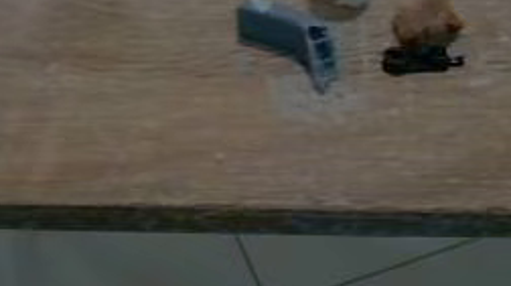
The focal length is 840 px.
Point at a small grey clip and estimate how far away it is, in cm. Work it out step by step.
Pixel: (293, 39)
Opposite edges: (239, 5), (338, 68)
Size in pixels = sqrt((338 - 239)**2 + (68 - 5)**2) = 117 px
Actual size ~ 3.4 cm
Distance from the camera = focal length * actual size / size in pixels = 840 * 3.4 / 117 = 24.4 cm
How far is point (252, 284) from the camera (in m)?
1.142
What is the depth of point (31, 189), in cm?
20.0
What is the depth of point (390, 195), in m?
0.202
